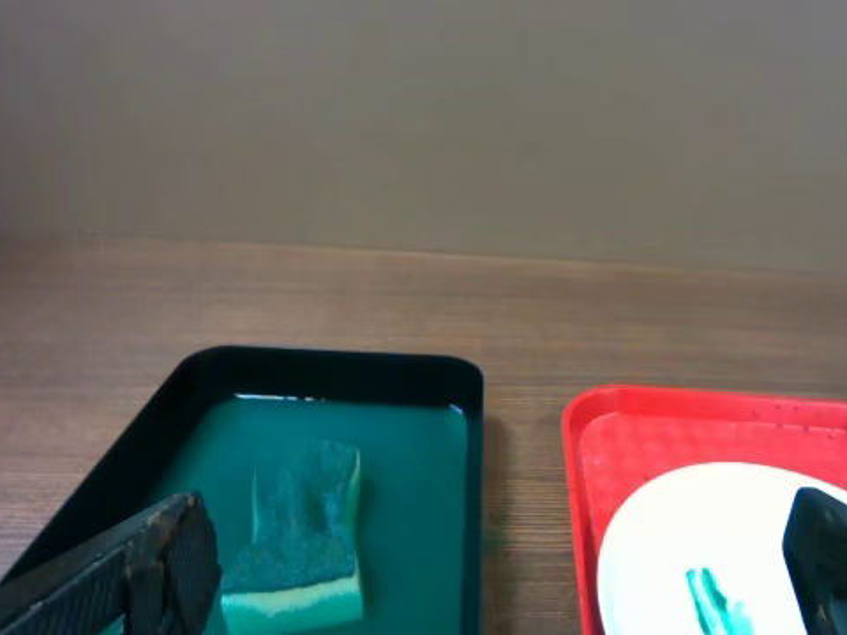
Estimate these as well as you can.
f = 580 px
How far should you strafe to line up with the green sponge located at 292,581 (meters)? left 0.087
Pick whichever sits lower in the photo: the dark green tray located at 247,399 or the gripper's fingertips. The gripper's fingertips.
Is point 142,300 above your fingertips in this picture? Yes.
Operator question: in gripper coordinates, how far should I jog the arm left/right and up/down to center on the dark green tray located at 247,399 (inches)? left 6.6 and down 5.6
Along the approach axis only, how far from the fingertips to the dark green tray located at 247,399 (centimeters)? 24.4
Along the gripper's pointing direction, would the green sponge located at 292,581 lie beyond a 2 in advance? Yes.
